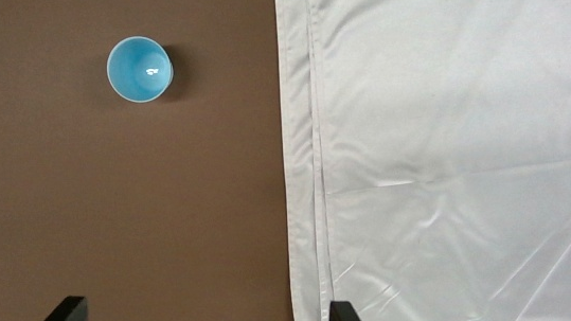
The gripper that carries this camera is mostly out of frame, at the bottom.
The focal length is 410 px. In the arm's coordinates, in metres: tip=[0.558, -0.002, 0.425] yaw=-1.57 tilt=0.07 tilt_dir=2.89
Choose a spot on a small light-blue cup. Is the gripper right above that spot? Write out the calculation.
Small light-blue cup: pixel (139, 64)
Where the gripper would land: (233, 161)
Error right in the image ~ -0.123 m
Error up in the image ~ 0.137 m
Image right, in the arm's axes = (cos(yaw), sin(yaw)) = (cos(-1.57), sin(-1.57)) = (0.001, -1.000)
Image up, in the arm's axes = (-sin(yaw), cos(yaw)) = (1.000, 0.001)
Move = error right * image right + error up * image up = -0.123 * (0.001, -1.000) + 0.137 * (1.000, 0.001) = (0.137, 0.123) m
New position = tip + move = (0.558, -0.002) + (0.137, 0.123) = (0.695, 0.121) m
Distance to move = sqrt(0.137**2 + 0.123**2) = 0.184 m
Lined up (within 0.02 m)? 0.184 >= 0.02, so no
